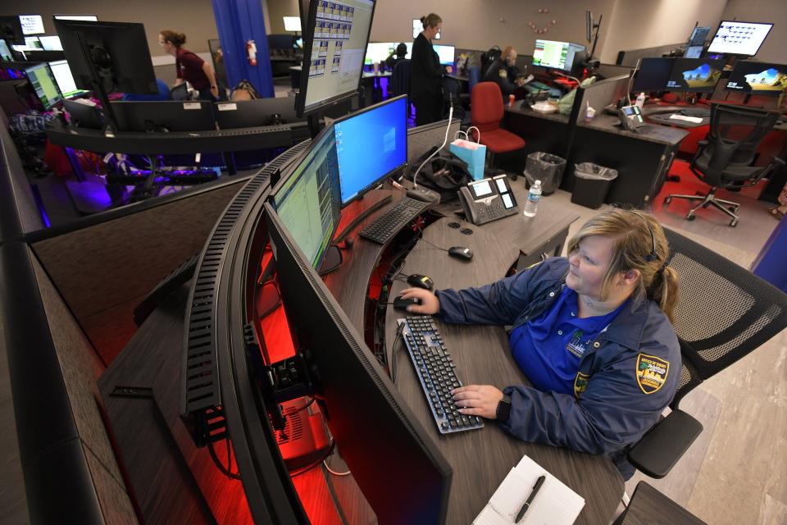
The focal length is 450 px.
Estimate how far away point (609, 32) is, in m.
4.385
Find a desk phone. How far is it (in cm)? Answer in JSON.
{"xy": [488, 199], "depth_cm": 186.3}
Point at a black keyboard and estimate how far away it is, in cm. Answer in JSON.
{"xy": [435, 373], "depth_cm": 115.7}
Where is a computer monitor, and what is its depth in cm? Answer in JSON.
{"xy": [311, 198], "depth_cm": 122.6}
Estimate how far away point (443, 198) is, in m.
1.957
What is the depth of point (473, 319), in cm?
131.9
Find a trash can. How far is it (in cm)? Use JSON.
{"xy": [592, 184], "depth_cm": 307.6}
